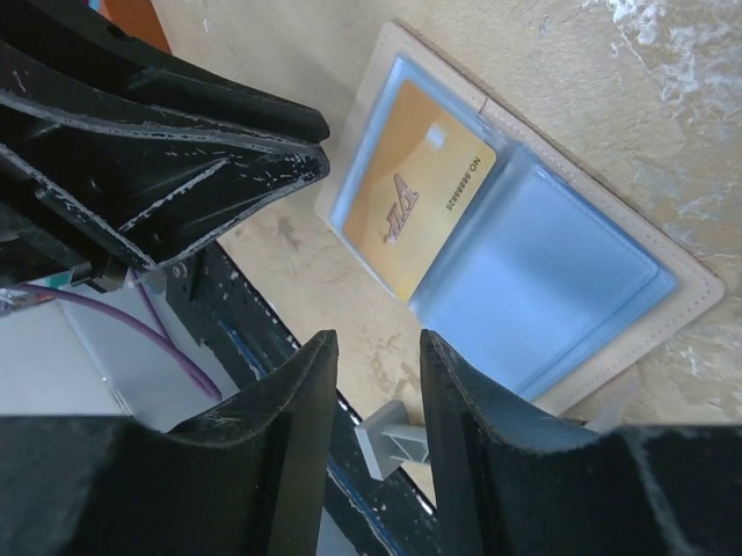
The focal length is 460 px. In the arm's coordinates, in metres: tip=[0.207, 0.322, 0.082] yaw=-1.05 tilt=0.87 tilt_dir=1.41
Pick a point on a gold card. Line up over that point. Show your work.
Gold card: at (429, 167)
Going straight down, the gripper lands at: (475, 289)
Error right in the image ~ -0.025 m
Error up in the image ~ 0.048 m
Image right, in the arm's axes = (cos(yaw), sin(yaw)) = (cos(-1.05), sin(-1.05)) = (0.498, -0.867)
Image up, in the arm's axes = (-sin(yaw), cos(yaw)) = (0.867, 0.498)
Move = error right * image right + error up * image up = -0.025 * (0.498, -0.867) + 0.048 * (0.867, 0.498) = (0.029, 0.046) m
Goal = tip + move = (0.207, 0.322) + (0.029, 0.046) = (0.236, 0.368) m
Distance to move = sqrt(0.029**2 + 0.046**2) = 0.054 m
Lined up to begin with (within 0.02 m)? 0.054 >= 0.02, so no
